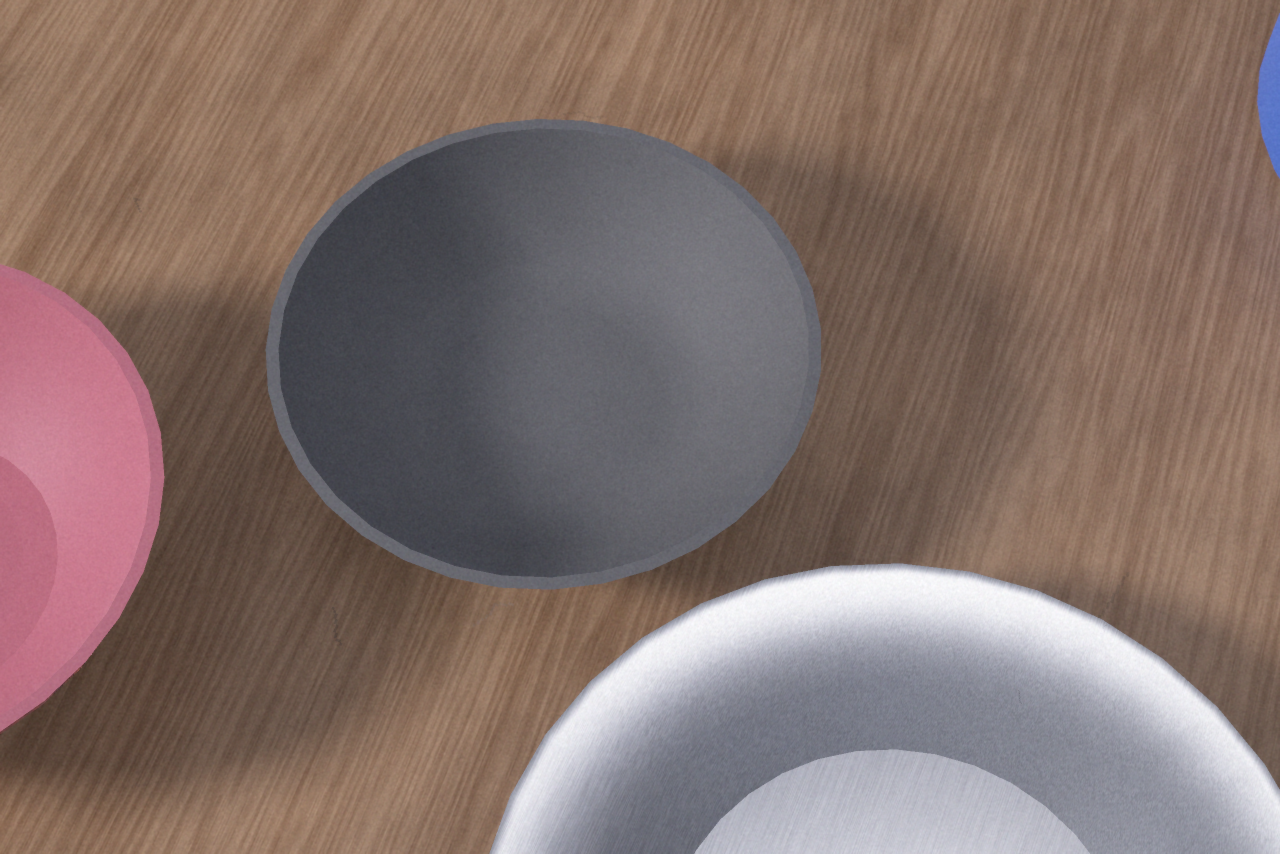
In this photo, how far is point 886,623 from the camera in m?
0.499

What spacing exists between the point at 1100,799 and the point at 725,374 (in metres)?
0.136

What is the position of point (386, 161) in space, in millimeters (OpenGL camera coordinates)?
(-67, 70, -583)

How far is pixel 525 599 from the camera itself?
51.8cm

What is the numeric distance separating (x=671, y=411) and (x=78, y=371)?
0.466 ft

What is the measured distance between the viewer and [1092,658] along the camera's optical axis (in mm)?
493

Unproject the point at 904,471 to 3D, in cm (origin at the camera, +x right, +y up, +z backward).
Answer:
(6.5, -1.1, -53.6)

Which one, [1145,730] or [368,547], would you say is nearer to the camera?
[1145,730]

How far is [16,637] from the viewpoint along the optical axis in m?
0.508

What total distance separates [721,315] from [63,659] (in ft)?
0.581

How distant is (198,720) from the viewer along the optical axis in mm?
503

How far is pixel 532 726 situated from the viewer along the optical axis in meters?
0.502

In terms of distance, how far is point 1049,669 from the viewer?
19.46 inches

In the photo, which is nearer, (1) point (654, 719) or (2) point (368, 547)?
(1) point (654, 719)

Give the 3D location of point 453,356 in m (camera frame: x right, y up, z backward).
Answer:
(-0.046, 0.018, -0.547)

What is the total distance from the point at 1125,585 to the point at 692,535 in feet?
0.355

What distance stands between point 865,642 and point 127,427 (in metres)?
0.176

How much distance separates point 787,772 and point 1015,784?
0.167 feet

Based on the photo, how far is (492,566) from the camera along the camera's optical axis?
0.500 m

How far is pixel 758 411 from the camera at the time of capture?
1.721 feet

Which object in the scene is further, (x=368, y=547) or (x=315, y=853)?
(x=368, y=547)
